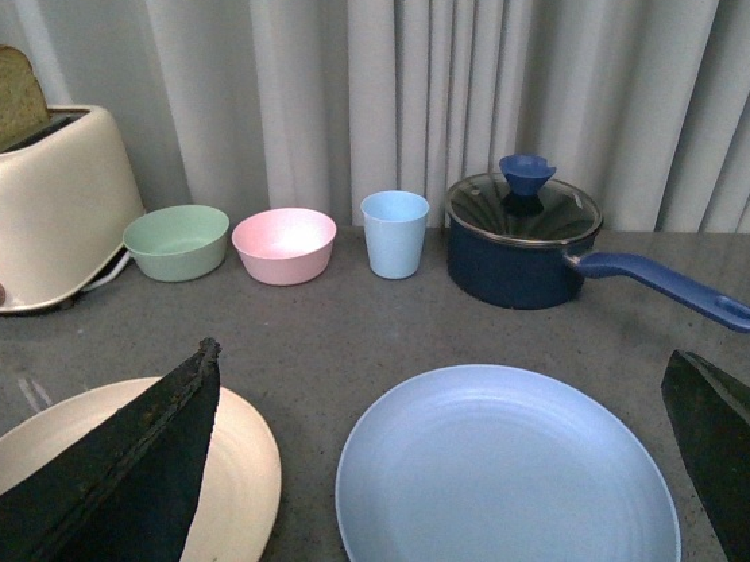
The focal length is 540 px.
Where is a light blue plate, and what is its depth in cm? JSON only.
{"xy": [501, 468], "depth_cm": 39.6}
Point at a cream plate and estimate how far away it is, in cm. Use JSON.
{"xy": [238, 461], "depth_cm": 38.4}
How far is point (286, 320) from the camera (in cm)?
55.4
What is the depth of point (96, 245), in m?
0.594
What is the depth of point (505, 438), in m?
0.420
